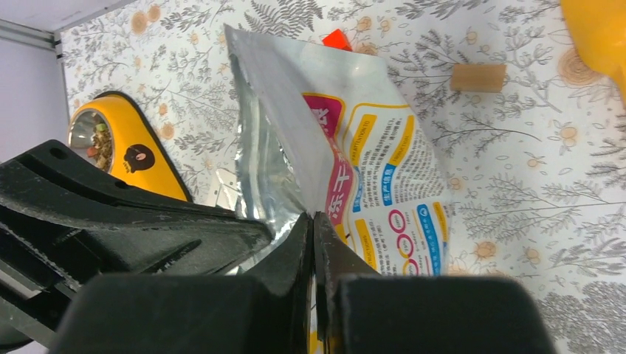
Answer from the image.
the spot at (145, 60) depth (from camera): 56 cm.
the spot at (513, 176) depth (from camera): 34 cm.
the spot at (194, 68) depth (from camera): 52 cm.
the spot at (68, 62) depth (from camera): 66 cm.
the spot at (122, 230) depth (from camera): 15 cm.
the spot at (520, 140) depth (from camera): 34 cm.
